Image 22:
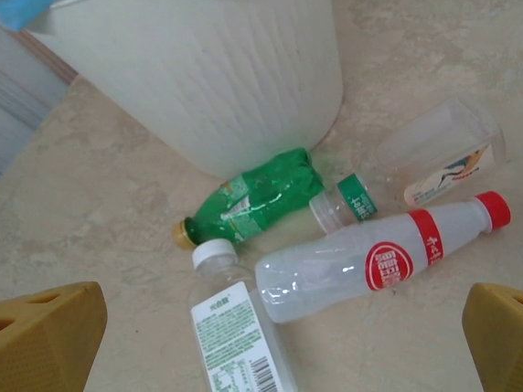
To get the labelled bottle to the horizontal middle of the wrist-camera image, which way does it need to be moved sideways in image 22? left
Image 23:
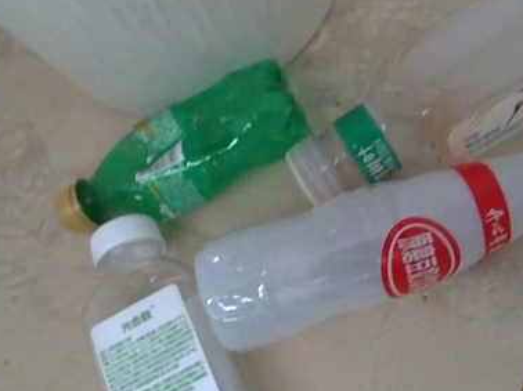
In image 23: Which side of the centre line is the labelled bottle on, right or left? right
